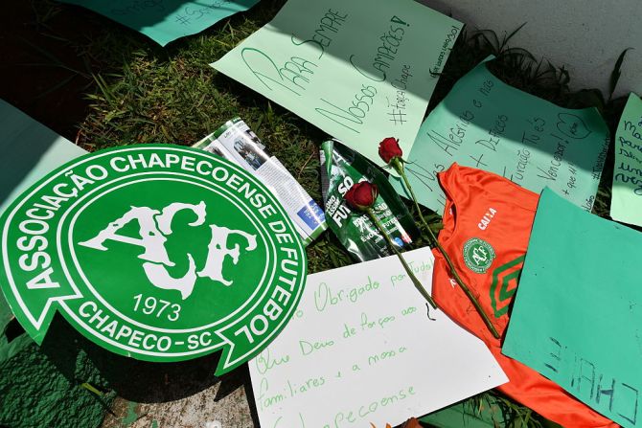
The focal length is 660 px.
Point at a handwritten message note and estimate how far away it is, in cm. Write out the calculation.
Location: (508, 141)
Edges: (418, 135), (607, 146)
Span in pixels = √((607 − 418)² + (146 − 135)²) = 189 px
Real span ≈ 46.0 cm
Distance = focal length × real span ÷ span in pixels = 660 × 46.0 ÷ 189 = 160.6 cm
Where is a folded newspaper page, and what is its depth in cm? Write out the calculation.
Location: (268, 173)
Edges: (219, 127), (324, 230)
Span in pixels = √((324 − 219)² + (230 − 127)²) = 147 px
Real span ≈ 31.3 cm
Distance = focal length × real span ÷ span in pixels = 660 × 31.3 ÷ 147 = 140.5 cm
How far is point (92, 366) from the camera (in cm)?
119.4
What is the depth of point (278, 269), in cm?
124.7
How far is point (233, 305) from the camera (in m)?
1.191
